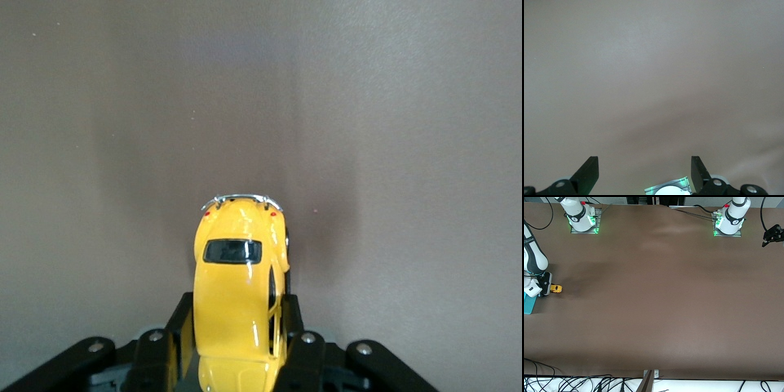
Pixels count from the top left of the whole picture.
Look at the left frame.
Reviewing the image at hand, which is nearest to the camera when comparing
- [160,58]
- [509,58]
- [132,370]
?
[132,370]

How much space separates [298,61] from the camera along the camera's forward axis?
0.160m

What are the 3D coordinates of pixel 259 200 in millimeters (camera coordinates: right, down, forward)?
(-2, 2, 166)

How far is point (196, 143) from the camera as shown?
0.569ft

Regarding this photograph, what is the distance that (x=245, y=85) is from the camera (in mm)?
166

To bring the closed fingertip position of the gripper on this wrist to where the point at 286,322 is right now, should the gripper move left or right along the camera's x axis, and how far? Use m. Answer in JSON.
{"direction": "right", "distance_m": 0.020}

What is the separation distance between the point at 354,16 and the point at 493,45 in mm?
65

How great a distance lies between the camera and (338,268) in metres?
0.168

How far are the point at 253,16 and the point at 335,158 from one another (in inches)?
3.32

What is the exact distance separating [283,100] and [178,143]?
62 millimetres

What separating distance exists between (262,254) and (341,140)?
71 mm

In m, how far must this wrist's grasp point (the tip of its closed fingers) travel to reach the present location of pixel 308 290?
0.038

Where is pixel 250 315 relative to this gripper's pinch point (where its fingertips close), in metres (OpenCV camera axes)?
(0.005, -0.009, -0.028)

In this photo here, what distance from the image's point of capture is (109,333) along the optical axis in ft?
0.640

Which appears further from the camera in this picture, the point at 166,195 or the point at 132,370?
the point at 166,195

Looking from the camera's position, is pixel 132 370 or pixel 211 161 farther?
pixel 211 161

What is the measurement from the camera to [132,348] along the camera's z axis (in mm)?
118

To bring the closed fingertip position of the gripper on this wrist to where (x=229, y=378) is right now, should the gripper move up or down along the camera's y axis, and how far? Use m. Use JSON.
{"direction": "down", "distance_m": 0.022}

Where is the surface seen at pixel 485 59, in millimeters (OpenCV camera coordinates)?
(104, -64, 146)

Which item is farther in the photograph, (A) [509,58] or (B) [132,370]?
(A) [509,58]

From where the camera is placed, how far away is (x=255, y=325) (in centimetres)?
13.6

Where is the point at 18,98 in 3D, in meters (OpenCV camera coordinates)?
(-0.148, -0.060, 0.189)

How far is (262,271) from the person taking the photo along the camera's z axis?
0.138 meters

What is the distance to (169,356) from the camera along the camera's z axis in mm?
106

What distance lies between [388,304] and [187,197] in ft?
0.401

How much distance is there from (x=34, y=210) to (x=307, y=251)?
0.169 m

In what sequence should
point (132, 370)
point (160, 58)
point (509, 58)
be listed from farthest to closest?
1. point (160, 58)
2. point (509, 58)
3. point (132, 370)
